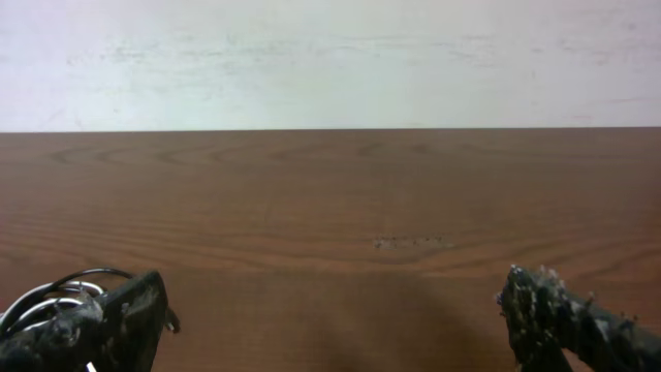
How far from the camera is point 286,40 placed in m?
0.548

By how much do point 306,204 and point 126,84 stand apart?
43.8cm

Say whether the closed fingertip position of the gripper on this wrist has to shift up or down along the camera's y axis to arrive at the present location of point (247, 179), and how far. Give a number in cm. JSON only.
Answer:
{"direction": "up", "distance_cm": 4.2}

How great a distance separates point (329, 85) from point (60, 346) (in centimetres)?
55.9

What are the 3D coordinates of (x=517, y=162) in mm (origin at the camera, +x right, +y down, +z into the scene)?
(278, -32, 486)

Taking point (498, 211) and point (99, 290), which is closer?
point (99, 290)

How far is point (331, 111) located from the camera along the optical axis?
606 millimetres

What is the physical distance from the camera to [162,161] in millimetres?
538

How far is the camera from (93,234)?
392 millimetres

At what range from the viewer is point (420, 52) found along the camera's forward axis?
21.34 inches

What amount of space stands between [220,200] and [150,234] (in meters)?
0.091

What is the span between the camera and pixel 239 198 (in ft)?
1.439

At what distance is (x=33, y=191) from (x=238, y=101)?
0.334 meters

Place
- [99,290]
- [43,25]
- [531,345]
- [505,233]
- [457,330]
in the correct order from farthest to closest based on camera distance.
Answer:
[43,25], [505,233], [99,290], [457,330], [531,345]

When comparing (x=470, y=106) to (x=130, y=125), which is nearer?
(x=470, y=106)

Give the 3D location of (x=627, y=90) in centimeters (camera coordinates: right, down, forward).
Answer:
(49.4, -15.5, 54.7)

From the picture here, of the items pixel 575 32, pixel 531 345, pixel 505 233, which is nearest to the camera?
pixel 531 345

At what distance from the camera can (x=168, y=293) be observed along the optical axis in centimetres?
31.2

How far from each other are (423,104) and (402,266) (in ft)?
1.159

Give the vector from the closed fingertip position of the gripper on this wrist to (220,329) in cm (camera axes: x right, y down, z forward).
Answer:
(-8.9, 8.5, 18.2)

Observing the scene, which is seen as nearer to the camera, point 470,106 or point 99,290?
point 99,290

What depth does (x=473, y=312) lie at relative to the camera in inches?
10.99

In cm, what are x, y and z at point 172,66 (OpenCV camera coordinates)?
(-27.0, -20.6, 58.4)

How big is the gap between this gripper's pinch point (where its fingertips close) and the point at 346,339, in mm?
192

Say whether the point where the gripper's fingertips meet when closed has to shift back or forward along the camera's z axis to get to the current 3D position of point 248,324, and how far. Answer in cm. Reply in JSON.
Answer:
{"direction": "forward", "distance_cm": 18.5}

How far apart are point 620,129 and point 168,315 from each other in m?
0.725

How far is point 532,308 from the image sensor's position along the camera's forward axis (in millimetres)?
78
